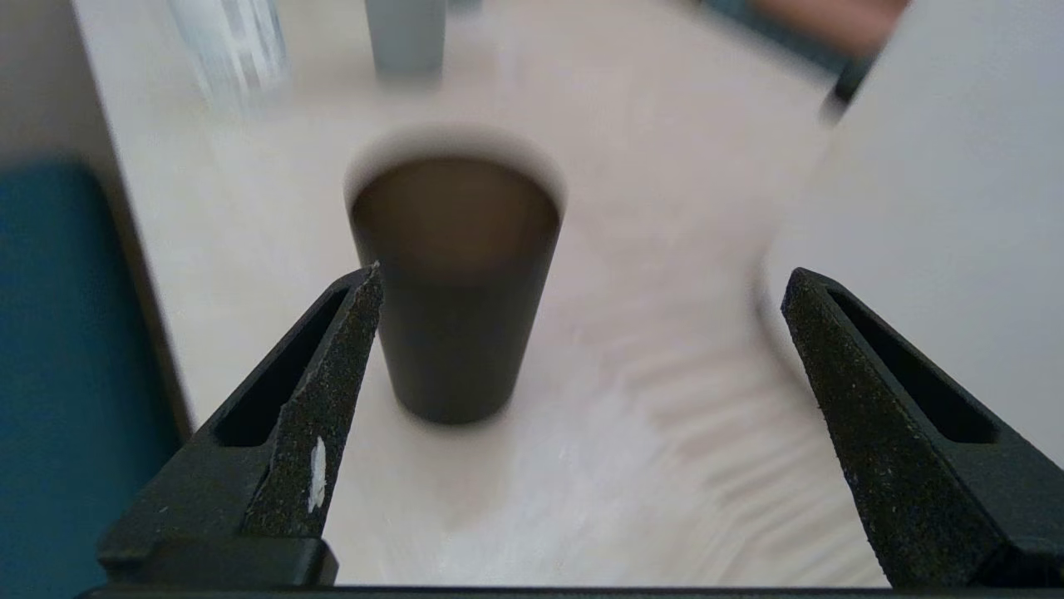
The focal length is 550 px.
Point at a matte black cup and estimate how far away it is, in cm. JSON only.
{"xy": [455, 215], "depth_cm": 20.1}
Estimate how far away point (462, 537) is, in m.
0.228
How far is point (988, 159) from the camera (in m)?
0.203
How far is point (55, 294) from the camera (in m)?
0.665
